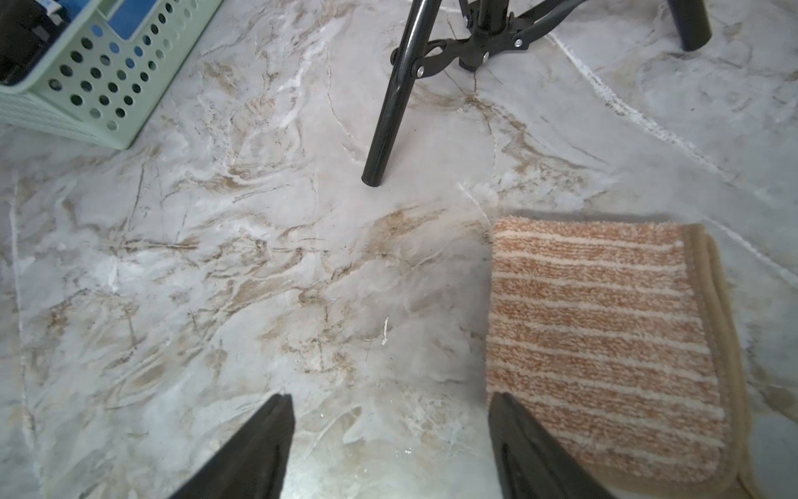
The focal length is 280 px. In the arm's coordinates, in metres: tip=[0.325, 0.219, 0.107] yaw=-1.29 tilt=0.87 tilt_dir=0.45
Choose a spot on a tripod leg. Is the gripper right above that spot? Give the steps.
Tripod leg: pixel (391, 108)
Going straight down, the gripper lands at: (421, 390)
Error right in the image ≈ -0.011 m
Error up in the image ≈ 0.164 m
Image right, in the arm's axes = (cos(yaw), sin(yaw)) = (cos(-1.29), sin(-1.29)) = (0.277, -0.961)
Image up, in the arm's axes = (-sin(yaw), cos(yaw)) = (0.961, 0.277)
Move = error right × image right + error up × image up = -0.011 × (0.277, -0.961) + 0.164 × (0.961, 0.277) = (0.155, 0.056) m
New position = tip + move = (0.325, 0.219) + (0.155, 0.056) = (0.480, 0.275) m
Distance to move = √(0.155² + 0.056²) = 0.165 m
Lined up (within 0.02 m)? 0.165 ≥ 0.02, so no
